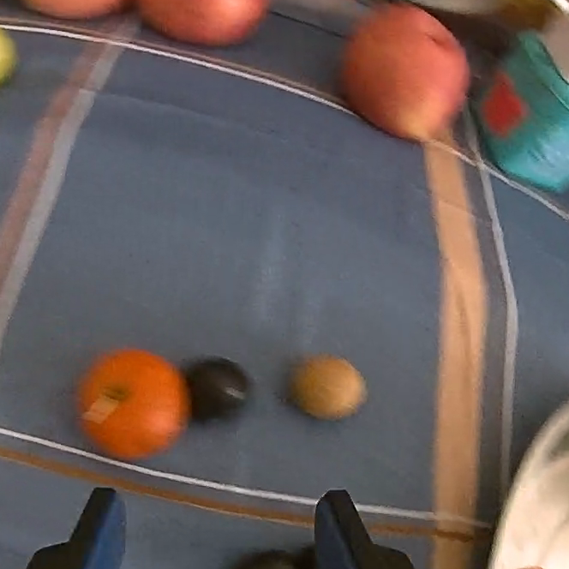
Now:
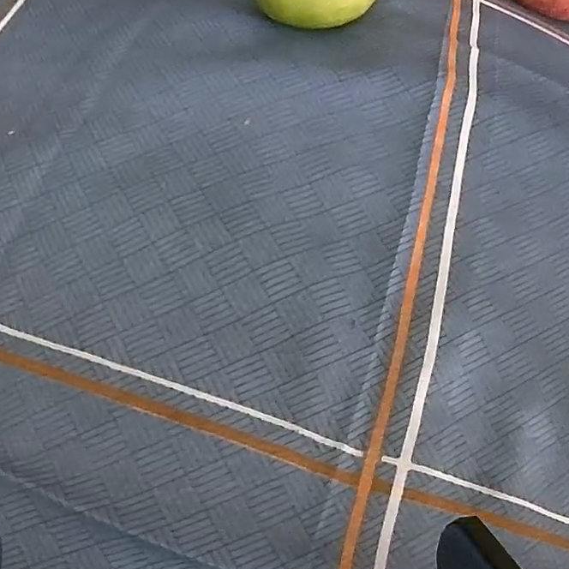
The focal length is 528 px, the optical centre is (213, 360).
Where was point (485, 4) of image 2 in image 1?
[125, 47]
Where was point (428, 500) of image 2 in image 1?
out of view
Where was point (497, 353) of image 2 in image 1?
[56, 334]
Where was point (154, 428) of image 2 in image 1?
out of view
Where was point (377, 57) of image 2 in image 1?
[1, 116]
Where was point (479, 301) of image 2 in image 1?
[43, 295]
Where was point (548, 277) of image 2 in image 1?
[115, 268]
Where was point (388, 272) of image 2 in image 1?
out of view
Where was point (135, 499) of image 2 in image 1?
out of view
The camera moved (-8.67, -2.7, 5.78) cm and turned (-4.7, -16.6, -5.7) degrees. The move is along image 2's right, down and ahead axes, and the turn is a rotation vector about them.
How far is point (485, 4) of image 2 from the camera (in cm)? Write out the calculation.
Same point in image 1: (125, 47)
Lens distortion: too large to triangulate
Estimated depth ≈ 18.3 cm
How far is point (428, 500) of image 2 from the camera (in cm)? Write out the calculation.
Same point in image 1: out of view, so can't triangulate
Estimated depth ≈ 13.5 cm
